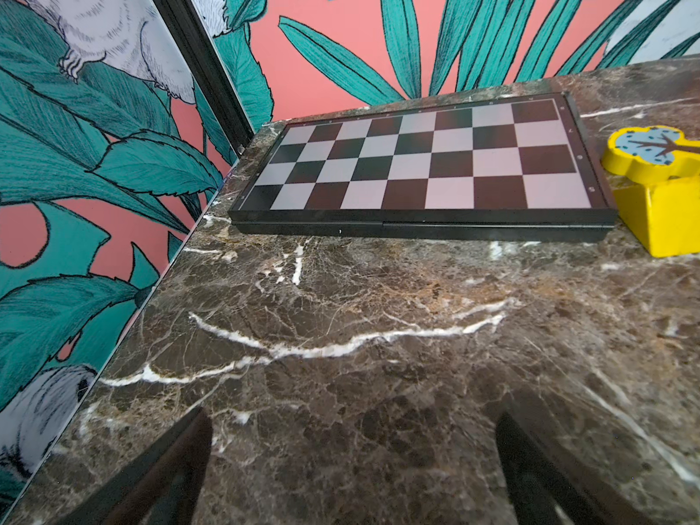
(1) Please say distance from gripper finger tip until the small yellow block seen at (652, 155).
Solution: 26.5 cm.
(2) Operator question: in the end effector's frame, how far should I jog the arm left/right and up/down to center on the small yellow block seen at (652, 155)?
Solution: Right by 21.1 cm, then up by 5.3 cm.
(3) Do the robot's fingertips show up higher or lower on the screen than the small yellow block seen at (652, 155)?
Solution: Lower.
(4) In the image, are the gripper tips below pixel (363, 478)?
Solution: No.
